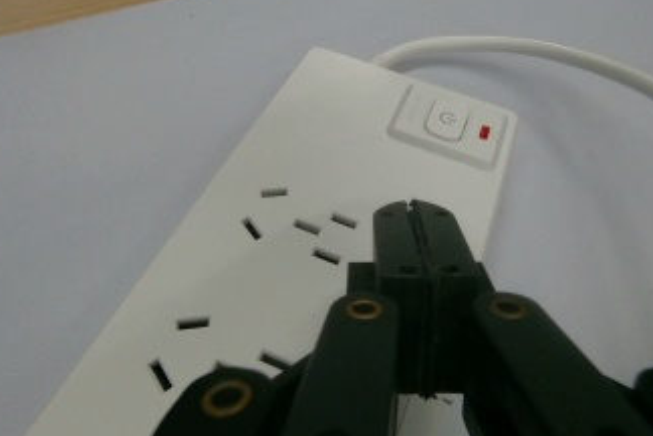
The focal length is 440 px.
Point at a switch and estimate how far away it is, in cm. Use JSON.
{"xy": [448, 114], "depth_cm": 15.3}
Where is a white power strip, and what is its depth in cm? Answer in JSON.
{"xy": [365, 138], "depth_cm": 14.8}
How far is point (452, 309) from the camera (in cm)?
7.8
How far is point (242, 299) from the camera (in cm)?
11.4
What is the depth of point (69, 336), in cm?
13.0
